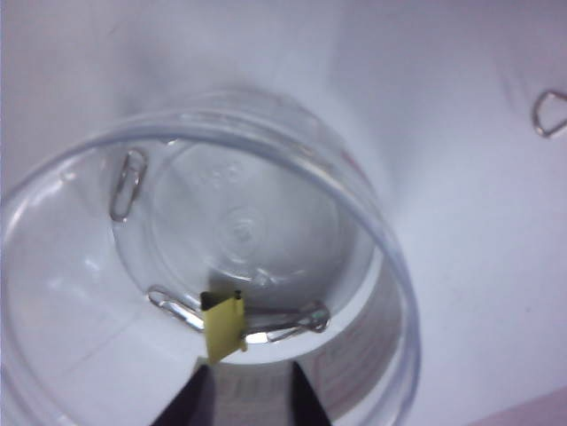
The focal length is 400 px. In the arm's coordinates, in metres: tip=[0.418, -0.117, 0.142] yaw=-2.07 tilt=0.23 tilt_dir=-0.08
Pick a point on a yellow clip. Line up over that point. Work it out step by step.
Yellow clip: at (223, 324)
Spot straight below the gripper: (280, 275)
Offset right in the image: about -0.017 m
Offset up in the image: about -0.014 m
Image right, in the arm's axes = (cos(yaw), sin(yaw)) = (cos(-2.07), sin(-2.07)) = (-0.479, -0.878)
Image up, in the arm's axes = (-sin(yaw), cos(yaw)) = (0.878, -0.479)
Move = offset right * image right + offset up * image up = -0.017 * (-0.479, -0.878) + (-0.014) * (0.878, -0.479) = (-0.004, 0.022) m
Target = tip + move = (0.418, -0.117) + (-0.004, 0.022) = (0.414, -0.095) m
Distance to move = sqrt((-0.004)^2 + 0.022^2) = 0.022 m
Lined up before moving (within 0.02 m)? 0.022 >= 0.02, so no
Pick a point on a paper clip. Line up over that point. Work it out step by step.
Paper clip: at (127, 185)
Spot straight below the gripper: (280, 275)
Offset right in the image: about -0.053 m
Offset up in the image: about 0.031 m
Image right, in the arm's axes = (cos(yaw), sin(yaw)) = (cos(-2.07), sin(-2.07)) = (-0.479, -0.878)
Image up, in the arm's axes = (-sin(yaw), cos(yaw)) = (0.878, -0.479)
Move = offset right * image right + offset up * image up = -0.053 * (-0.479, -0.878) + 0.031 * (0.878, -0.479) = (0.053, 0.032) m
Target = tip + move = (0.418, -0.117) + (0.053, 0.032) = (0.471, -0.085) m
Distance to move = sqrt(0.053^2 + 0.032^2) = 0.062 m
Lined up before moving (within 0.02 m)? 0.062 >= 0.02, so no
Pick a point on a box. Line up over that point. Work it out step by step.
Box: at (372, 231)
Spot straight below the gripper: (280, 275)
Offset right in the image: about 0.032 m
Offset up in the image: about 0.019 m
Image right, in the arm's axes = (cos(yaw), sin(yaw)) = (cos(-2.07), sin(-2.07)) = (-0.479, -0.878)
Image up, in the arm's axes = (-sin(yaw), cos(yaw)) = (0.878, -0.479)
Move = offset right * image right + offset up * image up = 0.032 * (-0.479, -0.878) + 0.019 * (0.878, -0.479) = (0.001, -0.037) m
Target = tip + move = (0.418, -0.117) + (0.001, -0.037) = (0.419, -0.154) m
Distance to move = sqrt(0.001^2 + (-0.037)^2) = 0.037 m
Lined up before moving (within 0.02 m)? 0.037 >= 0.02, so no
